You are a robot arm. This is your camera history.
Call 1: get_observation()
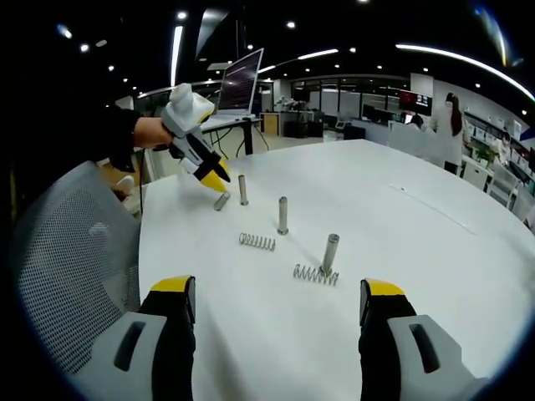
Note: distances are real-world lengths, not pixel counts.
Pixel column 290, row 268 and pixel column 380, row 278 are 11.8 centimeters apart.
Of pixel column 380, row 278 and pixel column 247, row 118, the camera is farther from pixel column 247, row 118.
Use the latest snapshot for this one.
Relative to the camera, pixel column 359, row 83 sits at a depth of 416.9 centimeters.
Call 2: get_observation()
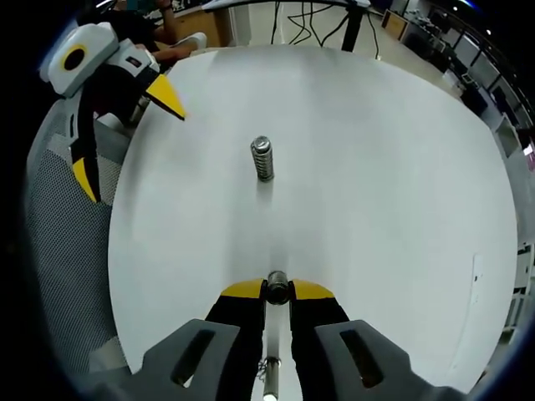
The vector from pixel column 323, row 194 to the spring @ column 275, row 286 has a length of 10.3 centimeters.
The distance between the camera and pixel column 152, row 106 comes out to 22.1 centimeters.
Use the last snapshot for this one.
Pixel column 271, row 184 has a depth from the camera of 17.5 centimeters.
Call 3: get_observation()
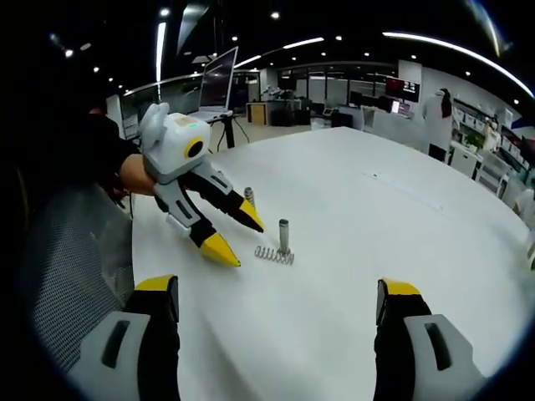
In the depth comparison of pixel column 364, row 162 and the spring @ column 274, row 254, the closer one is the spring @ column 274, row 254.
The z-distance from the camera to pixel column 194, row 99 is 457.7 centimeters.
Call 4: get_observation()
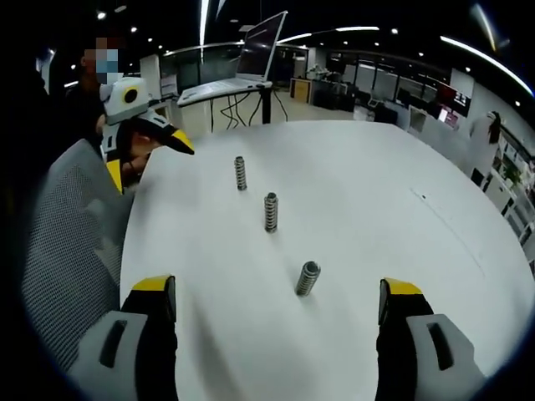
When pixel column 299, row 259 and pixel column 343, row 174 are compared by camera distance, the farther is pixel column 343, row 174.
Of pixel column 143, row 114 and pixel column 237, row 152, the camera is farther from pixel column 237, row 152.
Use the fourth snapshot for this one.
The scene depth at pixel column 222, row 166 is 35.9 centimeters.
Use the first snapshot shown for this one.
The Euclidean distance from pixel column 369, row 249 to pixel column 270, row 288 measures 15.3 centimeters.
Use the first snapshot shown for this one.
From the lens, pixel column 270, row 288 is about 18.5 centimeters away.
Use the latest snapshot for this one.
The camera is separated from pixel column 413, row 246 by 21.1 centimeters.
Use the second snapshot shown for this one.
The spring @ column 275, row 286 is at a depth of 10.7 centimeters.
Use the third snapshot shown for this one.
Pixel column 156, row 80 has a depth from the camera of 372.4 centimeters.
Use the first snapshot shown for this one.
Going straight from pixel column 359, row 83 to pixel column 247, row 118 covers 577.4 centimeters.
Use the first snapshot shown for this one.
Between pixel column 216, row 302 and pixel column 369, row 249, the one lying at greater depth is pixel column 369, row 249.
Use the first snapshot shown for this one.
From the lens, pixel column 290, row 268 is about 21.0 centimeters away.
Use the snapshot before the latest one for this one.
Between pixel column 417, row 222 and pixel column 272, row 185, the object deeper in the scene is pixel column 272, row 185.
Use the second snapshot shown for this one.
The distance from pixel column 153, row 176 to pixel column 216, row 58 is 27.4 centimeters.
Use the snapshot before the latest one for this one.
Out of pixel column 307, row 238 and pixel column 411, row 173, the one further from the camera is pixel column 411, row 173.
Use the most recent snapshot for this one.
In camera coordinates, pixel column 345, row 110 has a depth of 426.9 centimeters.
